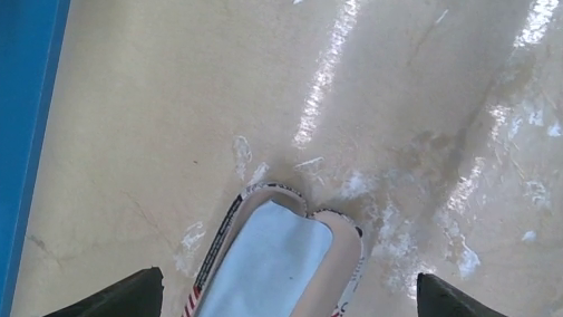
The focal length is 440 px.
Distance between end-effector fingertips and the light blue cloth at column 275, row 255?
It's 0.167 m.

